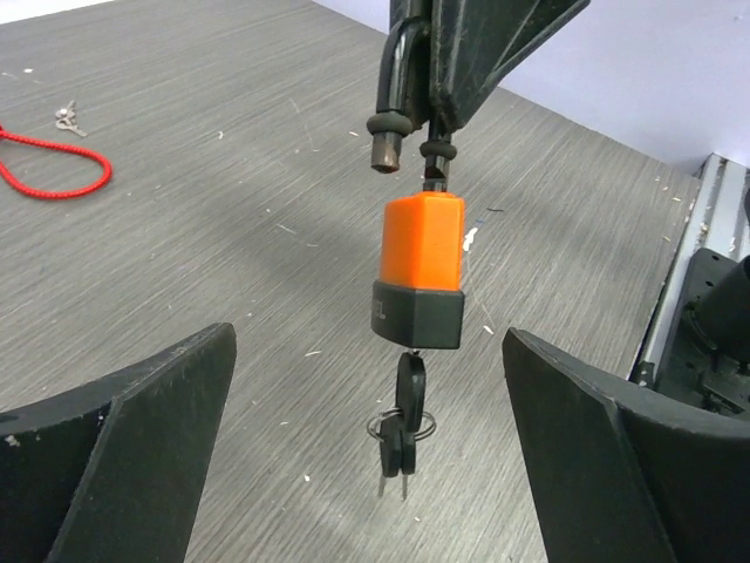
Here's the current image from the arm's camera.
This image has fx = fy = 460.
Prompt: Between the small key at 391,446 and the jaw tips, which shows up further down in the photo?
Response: The small key at 391,446 is further down in the photo.

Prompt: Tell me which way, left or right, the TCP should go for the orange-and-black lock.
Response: The answer is right.

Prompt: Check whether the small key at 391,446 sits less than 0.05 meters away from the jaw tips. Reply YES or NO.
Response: YES

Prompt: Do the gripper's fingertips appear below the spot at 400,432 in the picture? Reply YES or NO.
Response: NO.

